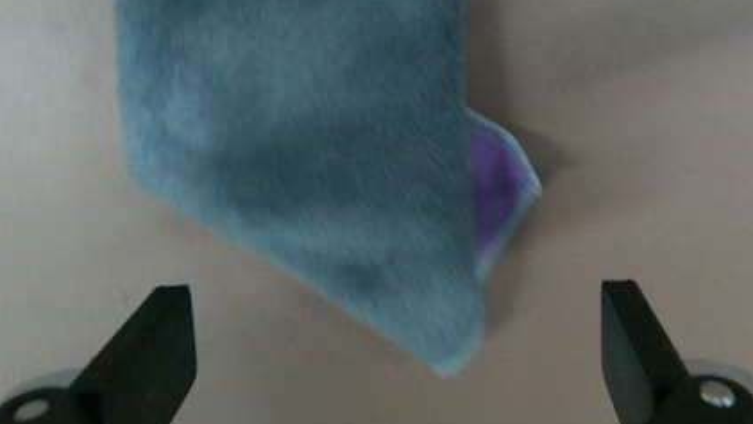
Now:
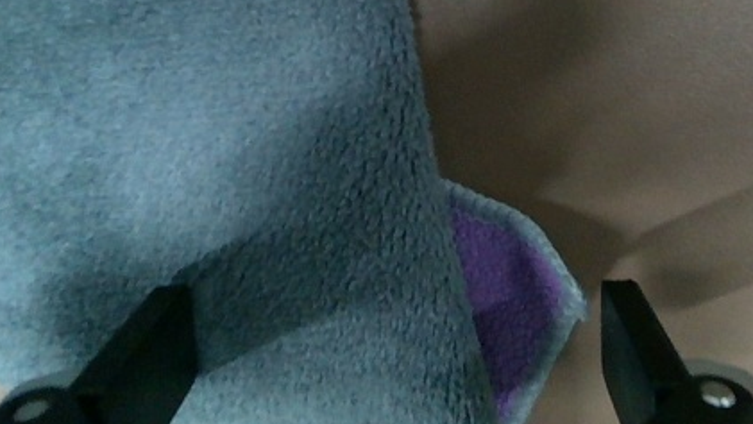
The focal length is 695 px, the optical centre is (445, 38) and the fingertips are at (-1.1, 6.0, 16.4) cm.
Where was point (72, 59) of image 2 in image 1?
out of view
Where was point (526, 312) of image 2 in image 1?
[504, 193]
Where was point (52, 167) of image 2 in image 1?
[229, 62]
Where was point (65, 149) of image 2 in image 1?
[238, 52]
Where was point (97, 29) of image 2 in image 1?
out of view
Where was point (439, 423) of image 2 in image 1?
[443, 250]
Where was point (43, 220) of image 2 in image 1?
[218, 93]
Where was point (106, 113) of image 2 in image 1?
[268, 34]
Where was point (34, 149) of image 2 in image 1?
[219, 49]
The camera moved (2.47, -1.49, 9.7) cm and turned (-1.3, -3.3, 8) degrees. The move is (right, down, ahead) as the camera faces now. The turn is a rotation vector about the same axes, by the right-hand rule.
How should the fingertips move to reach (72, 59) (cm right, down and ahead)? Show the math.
In image 1: out of view, so can't triangulate
Estimated depth ≈ 14.8 cm
Right of the camera = (x − centre x) × depth ÷ focal length = (72 − 445) × 14.8 ÷ 695 = -7.9 cm
Down from the camera = (y − centre y) × depth ÷ focal length = (59 − 38) × 14.8 ÷ 695 = 0.4 cm
From the fingertips = (right, down, depth) − fingertips = (-7.9, 0.4, 14.8) − (-1.1, 6.0, 16.4) = (-6.8, -5.6, -1.6) cm
Would the fingertips close on that exact spot? no
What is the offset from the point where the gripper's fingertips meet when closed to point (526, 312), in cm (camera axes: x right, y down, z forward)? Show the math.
In image 1: (504, 193)
Lens distortion: small
Without the rotation = (504, 193) rotated by (1.3, 3.3, -8) degrees = (564, 165)
Parallax in y = 165 − 312 = -147 px
Pixels from centre = 165 − 38 = 127 px
Depth = (focal length × move down − pixels from centre × move ahead) ÷ parallax = (695 × (-1.49) − 127 × 9.7) ÷ (-147) = (-1035.55 − 1231.9) ÷ (-147) = -2267.45 ÷ (-147) = 15.4 cm
Right of the camera = (x − centre x) × depth ÷ focal length = (526 − 445) × 15.4 ÷ 695 = 1.8 cm
Down from the camera = (y − centre y) × depth ÷ focal length = (312 − 38) × 15.4 ÷ 695 = 6.1 cm
From the fingertips = (right, down, depth) − fingertips = (1.8, 6.1, 15.4) − (-1.1, 6.0, 16.4) = (2.9, 0.1, -1.0) cm
Would the fingertips close on that exact spot? maybe
